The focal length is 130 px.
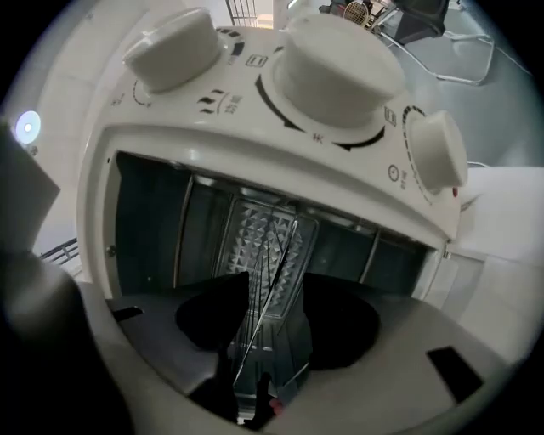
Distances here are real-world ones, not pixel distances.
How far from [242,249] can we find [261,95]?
30.4 cm

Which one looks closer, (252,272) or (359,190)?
(359,190)

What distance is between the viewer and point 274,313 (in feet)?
1.03

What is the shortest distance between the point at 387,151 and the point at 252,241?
294mm

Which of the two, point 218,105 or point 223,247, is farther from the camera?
point 223,247

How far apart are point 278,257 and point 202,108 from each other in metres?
0.31

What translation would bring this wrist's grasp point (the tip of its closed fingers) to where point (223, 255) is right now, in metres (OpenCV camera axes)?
(-0.120, 0.053, 0.192)

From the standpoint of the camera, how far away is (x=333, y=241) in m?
0.31

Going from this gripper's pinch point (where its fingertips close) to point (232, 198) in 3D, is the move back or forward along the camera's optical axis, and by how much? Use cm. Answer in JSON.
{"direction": "forward", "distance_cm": 18.4}

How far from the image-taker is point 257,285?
1.008 ft

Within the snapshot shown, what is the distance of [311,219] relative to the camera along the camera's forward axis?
0.30 meters

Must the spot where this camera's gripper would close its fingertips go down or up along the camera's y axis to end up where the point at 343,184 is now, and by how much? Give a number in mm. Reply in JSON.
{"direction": "up", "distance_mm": 64}

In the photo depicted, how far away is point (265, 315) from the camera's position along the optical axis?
1.017 ft

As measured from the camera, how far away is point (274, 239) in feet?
0.99

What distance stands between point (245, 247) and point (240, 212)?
8.5 cm

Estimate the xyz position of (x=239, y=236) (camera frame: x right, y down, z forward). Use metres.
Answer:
(-0.085, 0.057, 0.298)

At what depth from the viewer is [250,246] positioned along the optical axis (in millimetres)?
301

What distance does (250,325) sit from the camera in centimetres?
29.1

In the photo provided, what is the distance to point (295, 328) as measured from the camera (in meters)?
0.31

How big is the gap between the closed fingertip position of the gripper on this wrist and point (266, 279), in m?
0.23

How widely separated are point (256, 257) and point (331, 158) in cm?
29.9

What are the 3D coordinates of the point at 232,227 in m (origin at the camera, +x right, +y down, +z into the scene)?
(-0.101, 0.034, 0.296)

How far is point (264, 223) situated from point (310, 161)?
263mm

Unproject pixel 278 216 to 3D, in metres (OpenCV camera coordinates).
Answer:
(0.008, 0.008, 0.300)

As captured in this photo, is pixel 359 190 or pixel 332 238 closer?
pixel 359 190
